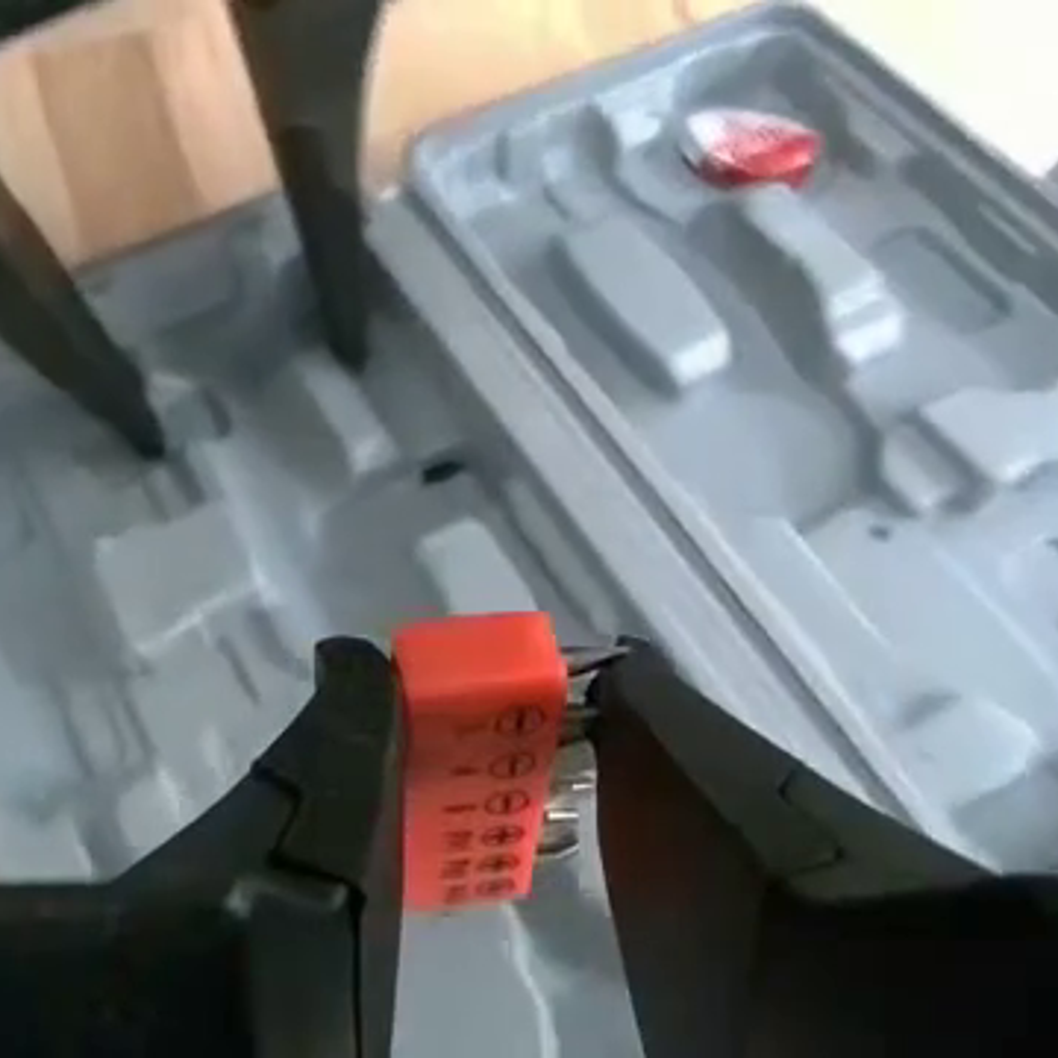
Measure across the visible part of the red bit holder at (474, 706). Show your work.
True size ≈ 3.4 cm
Opposite edges: (480, 616), (490, 901)
Size in pixels = √((490 − 480)² + (901 − 616)²) = 285 px
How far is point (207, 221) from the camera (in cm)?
22.8
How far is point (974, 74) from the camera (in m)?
0.277
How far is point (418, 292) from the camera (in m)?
0.226
